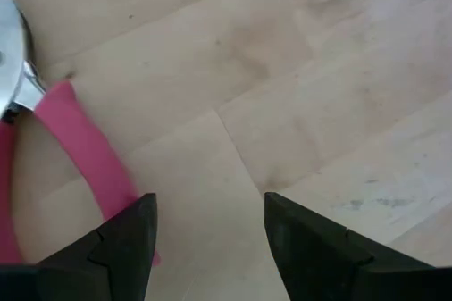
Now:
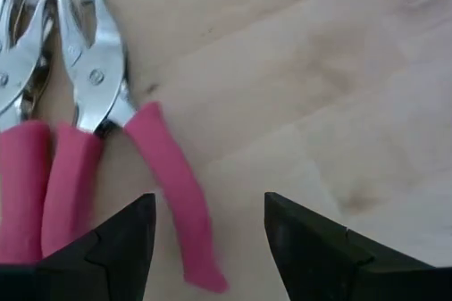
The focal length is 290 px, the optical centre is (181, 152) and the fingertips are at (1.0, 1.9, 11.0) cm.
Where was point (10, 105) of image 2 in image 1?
out of view
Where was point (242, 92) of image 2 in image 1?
[164, 79]
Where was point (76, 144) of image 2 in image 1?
out of view
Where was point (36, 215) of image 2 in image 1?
out of view
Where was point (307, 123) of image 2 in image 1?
[228, 109]
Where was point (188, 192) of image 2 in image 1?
[116, 181]
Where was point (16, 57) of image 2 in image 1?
out of view
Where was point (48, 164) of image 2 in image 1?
out of view
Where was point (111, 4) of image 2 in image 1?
out of view
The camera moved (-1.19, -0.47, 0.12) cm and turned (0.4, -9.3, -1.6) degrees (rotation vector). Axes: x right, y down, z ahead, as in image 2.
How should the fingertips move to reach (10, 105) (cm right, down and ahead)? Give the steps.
Match in image 1: out of view, so can't triangulate
Depth by eye: about 11.1 cm
Right of the camera = (x - centre x) * depth / focal length = (10 - 181) * 11.1 / 290 = -6.5 cm
Down from the camera = (y - centre y) * depth / focal length = (105 - 152) * 11.1 / 290 = -1.8 cm
From the fingertips = (right, down, depth) - fingertips = (-6.5, -1.8, 11.1) - (1.0, 1.9, 11.0) = (-7.5, -3.7, 0.1) cm
Would the fingertips close on that exact spot? no
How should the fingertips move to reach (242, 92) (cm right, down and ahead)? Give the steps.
Match in image 1: (164, 79)
Lens distortion: small
Corrected for the turn = (164, 79) rotated by (-0.4, 9.3, 1.6) degrees = (213, 81)
Shift in x = 213 - 242 = -29 px
Pixels from centre = 213 - 181 = 32 px
Depth = (focal length * move right - pixels from centre * move ahead) / shift = (290 * (-1.19) - 32 * 0.12) / (-29) = (-345.1 - 3.84) / (-29) = -348.94 / (-29) = 12.0 cm
Right of the camera = (x - centre x) * depth / focal length = (242 - 181) * 12.0 / 290 = 2.5 cm
Down from the camera = (y - centre y) * depth / focal length = (92 - 152) * 12.0 / 290 = -2.5 cm
From the fingertips = (right, down, depth) - fingertips = (2.5, -2.5, 12.0) - (1.0, 1.9, 11.0) = (1.5, -4.4, 1.0) cm
Would the fingertips close on that exact spot? no
